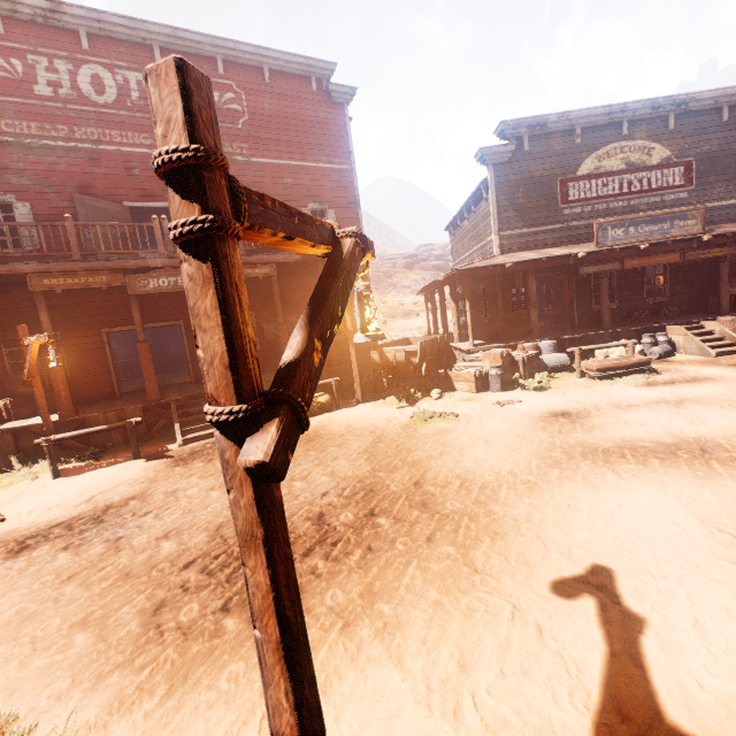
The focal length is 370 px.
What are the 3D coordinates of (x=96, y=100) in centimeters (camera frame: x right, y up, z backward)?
(-863, 849, -1168)

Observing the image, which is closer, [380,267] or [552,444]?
[552,444]

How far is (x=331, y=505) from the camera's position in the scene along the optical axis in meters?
5.20

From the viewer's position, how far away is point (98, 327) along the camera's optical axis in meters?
12.0

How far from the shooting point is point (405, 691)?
250cm

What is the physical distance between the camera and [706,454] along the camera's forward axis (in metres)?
5.22

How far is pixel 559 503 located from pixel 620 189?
1455 centimetres

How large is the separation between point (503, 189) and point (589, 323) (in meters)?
6.26

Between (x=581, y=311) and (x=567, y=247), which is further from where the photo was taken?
(x=581, y=311)

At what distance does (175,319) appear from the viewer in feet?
42.9

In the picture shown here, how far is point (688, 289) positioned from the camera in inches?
565

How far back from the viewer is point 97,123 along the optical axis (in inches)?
462

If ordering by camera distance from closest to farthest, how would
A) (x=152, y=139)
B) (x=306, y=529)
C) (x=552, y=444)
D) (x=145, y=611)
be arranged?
(x=145, y=611)
(x=306, y=529)
(x=552, y=444)
(x=152, y=139)

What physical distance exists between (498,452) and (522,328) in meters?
8.95

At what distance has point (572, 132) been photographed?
13.7 metres

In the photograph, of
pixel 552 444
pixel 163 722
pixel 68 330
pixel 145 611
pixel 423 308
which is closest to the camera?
pixel 163 722

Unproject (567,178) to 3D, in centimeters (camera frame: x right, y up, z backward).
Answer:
(755, 716, -1392)

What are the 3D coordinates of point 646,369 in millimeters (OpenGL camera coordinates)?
(7554, -47, -9969)

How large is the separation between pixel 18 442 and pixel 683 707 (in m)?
12.8

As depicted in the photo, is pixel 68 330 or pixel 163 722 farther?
pixel 68 330

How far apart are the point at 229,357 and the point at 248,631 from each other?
3.07 meters

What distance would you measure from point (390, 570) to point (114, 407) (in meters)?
9.79

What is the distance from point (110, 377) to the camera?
40.2ft
